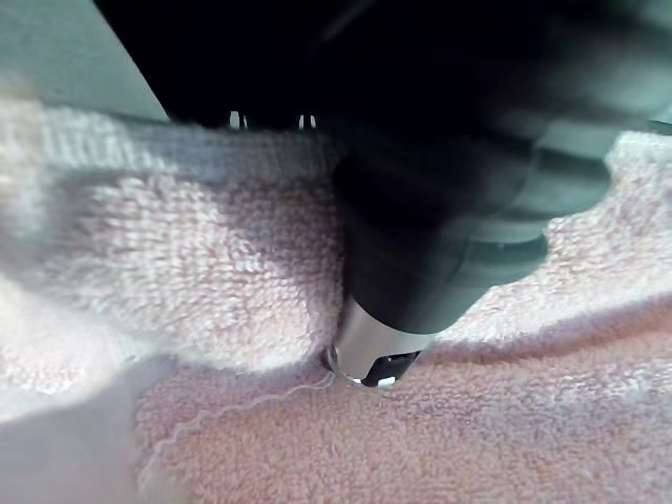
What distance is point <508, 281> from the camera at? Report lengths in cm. 7.3
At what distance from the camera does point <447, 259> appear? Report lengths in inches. 2.6
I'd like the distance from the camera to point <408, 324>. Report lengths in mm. 76
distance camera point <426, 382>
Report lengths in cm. 11.0
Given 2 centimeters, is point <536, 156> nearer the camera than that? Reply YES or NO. NO
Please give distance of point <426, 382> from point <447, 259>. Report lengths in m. 0.061
